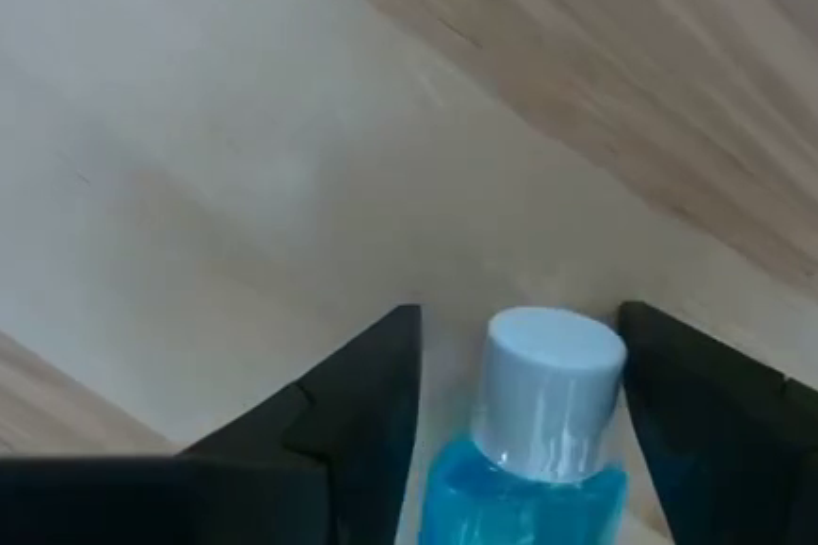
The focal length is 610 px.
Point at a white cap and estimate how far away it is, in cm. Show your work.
Position in the image: (553, 351)
Edge pixels: (534, 477), (562, 310)
Apparent size = sqrt((562 - 534)^2 + (477 - 310)^2) = 169 px
Physical size ≈ 2.7 cm
Depth = focal length * physical size / apparent size = 610 * 2.7 / 169 = 9.7 cm
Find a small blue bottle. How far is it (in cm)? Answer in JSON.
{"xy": [524, 487], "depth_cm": 9.9}
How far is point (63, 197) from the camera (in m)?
0.105
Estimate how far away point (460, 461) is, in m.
0.105
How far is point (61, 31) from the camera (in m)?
0.098
